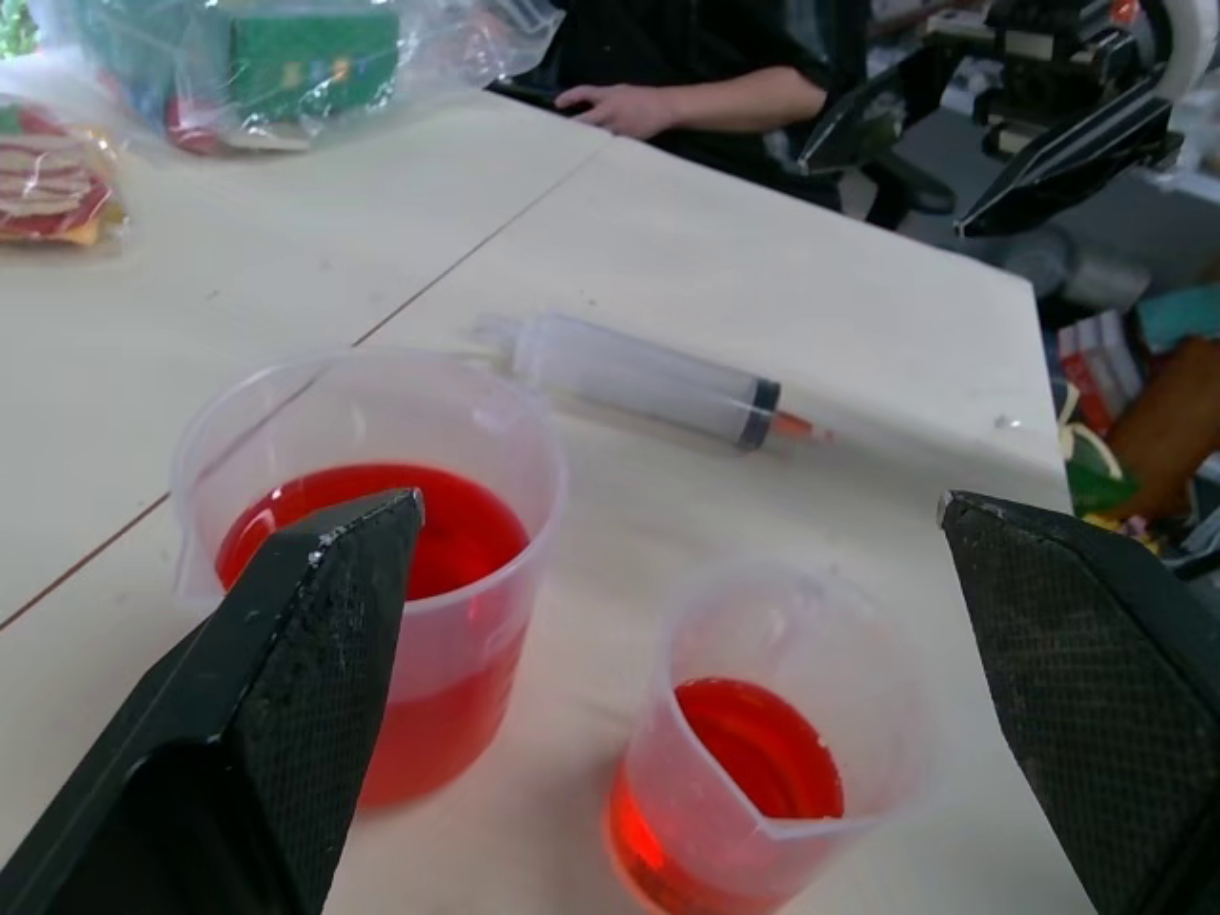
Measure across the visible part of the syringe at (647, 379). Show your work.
Real size ≈ 19.4 cm
Edges: (475, 327), (827, 434)
Size in the image = √((827 − 475)² + (434 − 327)²) = 368 px
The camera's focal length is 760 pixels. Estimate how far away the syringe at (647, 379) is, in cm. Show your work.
Distance = focal length × real size / size in the image = 760 × 19.4 / 368 = 40.1 cm
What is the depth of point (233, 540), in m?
0.18
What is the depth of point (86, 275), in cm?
36.1
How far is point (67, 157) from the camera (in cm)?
36.8
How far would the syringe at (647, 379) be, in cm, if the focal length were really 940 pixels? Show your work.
Distance = focal length × real size / size in the image = 940 × 19.4 / 368 = 49.6 cm
